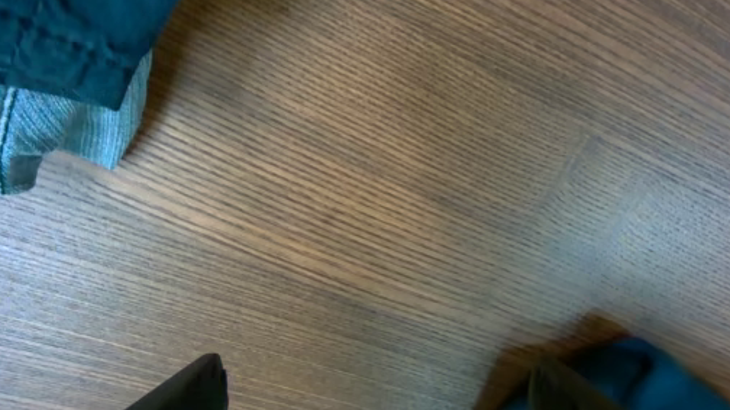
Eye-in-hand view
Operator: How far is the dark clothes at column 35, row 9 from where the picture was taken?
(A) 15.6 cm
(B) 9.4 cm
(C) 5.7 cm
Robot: (B) 9.4 cm
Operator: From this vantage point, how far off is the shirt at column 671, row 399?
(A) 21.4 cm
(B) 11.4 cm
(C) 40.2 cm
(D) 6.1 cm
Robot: (A) 21.4 cm
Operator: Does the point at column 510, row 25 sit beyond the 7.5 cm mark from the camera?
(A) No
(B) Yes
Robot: (B) Yes
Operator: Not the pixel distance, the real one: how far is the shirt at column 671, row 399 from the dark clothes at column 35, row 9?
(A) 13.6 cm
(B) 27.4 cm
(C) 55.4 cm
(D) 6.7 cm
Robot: (B) 27.4 cm
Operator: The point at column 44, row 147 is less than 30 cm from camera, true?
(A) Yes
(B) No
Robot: (A) Yes
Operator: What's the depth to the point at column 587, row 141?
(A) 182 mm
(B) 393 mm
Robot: (A) 182 mm
